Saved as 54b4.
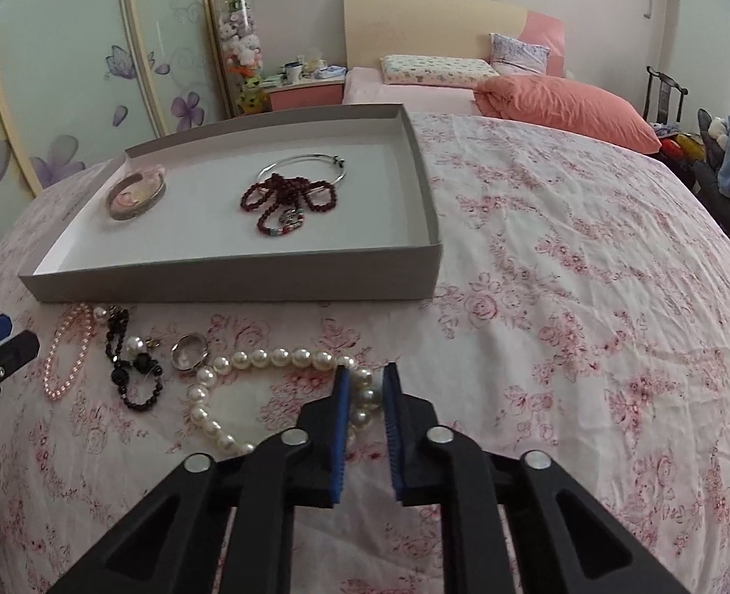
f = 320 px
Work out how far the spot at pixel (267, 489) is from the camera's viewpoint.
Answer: 5.6 centimeters
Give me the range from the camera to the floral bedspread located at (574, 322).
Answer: 14.0 centimeters
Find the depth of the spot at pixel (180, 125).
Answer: 134.4 centimeters
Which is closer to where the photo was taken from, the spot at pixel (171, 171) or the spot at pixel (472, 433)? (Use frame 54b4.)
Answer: the spot at pixel (472, 433)
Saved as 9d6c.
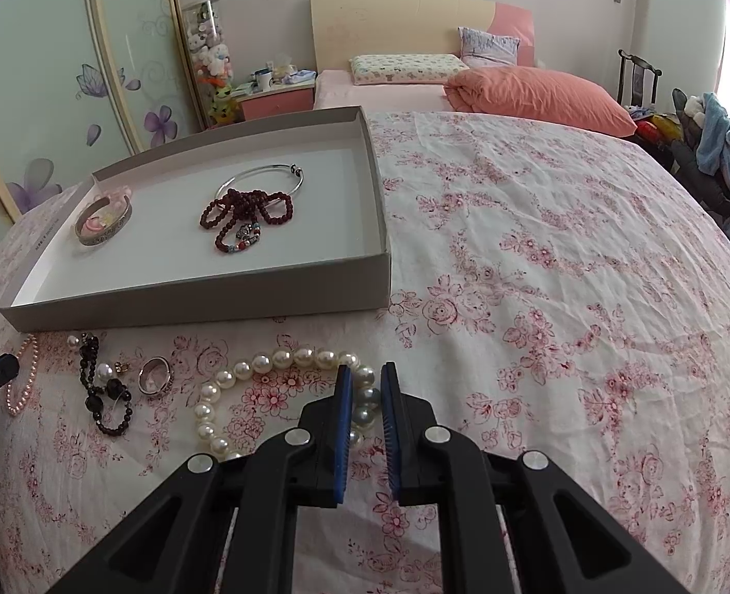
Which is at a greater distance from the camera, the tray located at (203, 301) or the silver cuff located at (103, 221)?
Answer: the silver cuff
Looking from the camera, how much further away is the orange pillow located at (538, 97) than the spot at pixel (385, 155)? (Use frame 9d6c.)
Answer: 54.4 centimeters
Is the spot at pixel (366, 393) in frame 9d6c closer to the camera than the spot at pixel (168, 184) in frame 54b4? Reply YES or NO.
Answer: YES
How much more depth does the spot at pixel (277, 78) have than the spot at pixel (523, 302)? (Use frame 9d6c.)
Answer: 140.8 centimeters
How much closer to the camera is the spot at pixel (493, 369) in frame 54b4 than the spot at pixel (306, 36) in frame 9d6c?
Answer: 136.4 centimeters
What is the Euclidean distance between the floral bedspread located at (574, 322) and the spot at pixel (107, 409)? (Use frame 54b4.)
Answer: 24.8 centimeters
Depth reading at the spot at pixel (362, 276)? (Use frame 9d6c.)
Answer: 13.0 centimeters
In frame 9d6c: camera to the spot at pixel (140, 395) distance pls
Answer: 12.5 centimeters
